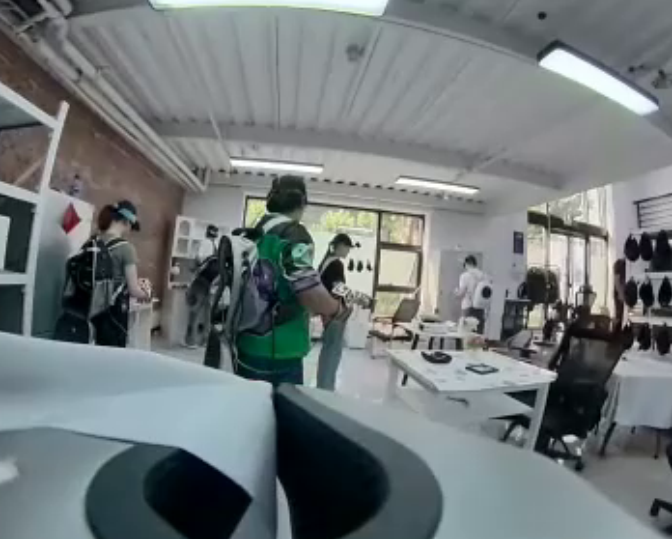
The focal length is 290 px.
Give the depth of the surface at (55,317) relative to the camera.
Roughly 4.1 feet.
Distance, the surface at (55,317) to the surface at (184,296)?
Roughly 8.6 feet.
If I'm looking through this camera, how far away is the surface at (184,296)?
Roughly 12.6 feet.
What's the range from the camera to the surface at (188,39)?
Roughly 5.4 feet.
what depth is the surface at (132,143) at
Roughly 8.9 feet.
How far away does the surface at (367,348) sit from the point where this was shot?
Roughly 15.8 feet.
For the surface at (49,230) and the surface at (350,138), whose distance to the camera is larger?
The surface at (350,138).
